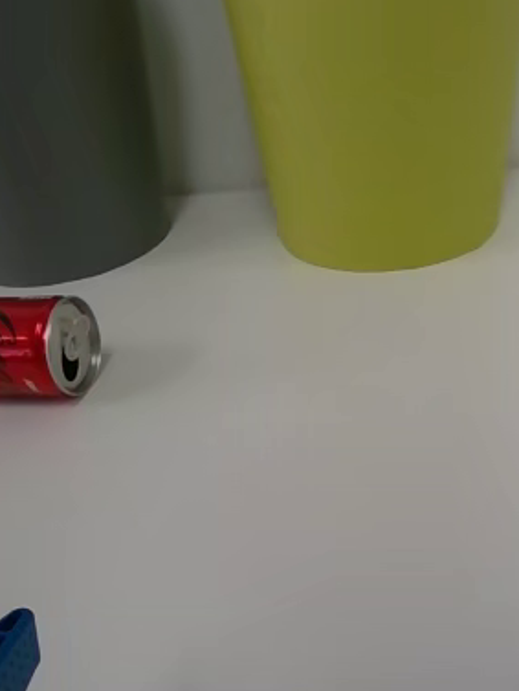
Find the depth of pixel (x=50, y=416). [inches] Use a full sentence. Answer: Pixel (x=50, y=416) is at a depth of 15.0 in.
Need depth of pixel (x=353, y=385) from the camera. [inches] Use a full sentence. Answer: Pixel (x=353, y=385) lies at roughly 14.3 in from the camera.
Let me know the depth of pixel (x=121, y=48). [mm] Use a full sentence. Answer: In this image, the depth of pixel (x=121, y=48) is roughly 489 mm.
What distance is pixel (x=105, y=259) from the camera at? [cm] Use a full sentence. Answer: The distance from the camera to pixel (x=105, y=259) is 53.3 cm.
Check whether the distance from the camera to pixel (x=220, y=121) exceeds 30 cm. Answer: yep
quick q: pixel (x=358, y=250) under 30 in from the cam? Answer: yep
